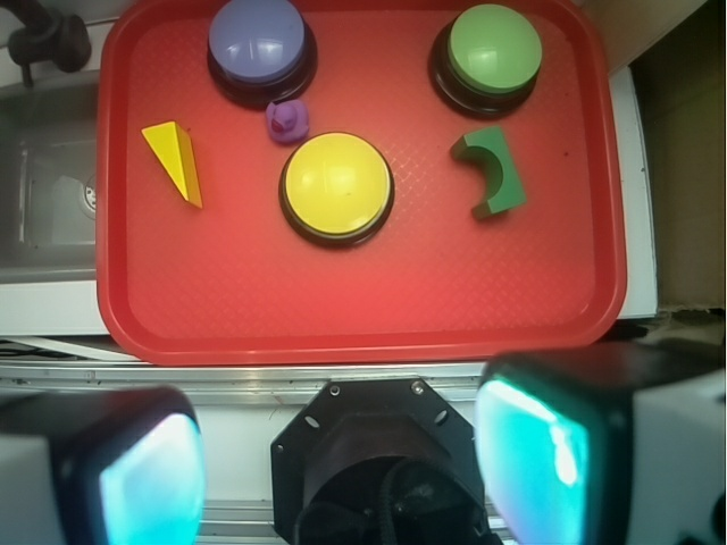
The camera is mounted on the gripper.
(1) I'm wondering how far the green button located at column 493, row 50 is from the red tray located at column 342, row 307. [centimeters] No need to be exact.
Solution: It comes to 22cm.
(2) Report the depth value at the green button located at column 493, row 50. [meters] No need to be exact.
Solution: Its depth is about 0.27m.
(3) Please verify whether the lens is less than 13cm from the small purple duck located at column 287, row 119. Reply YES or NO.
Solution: NO
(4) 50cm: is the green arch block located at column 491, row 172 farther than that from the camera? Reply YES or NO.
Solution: NO
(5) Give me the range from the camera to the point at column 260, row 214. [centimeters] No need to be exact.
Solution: It's about 29cm away.
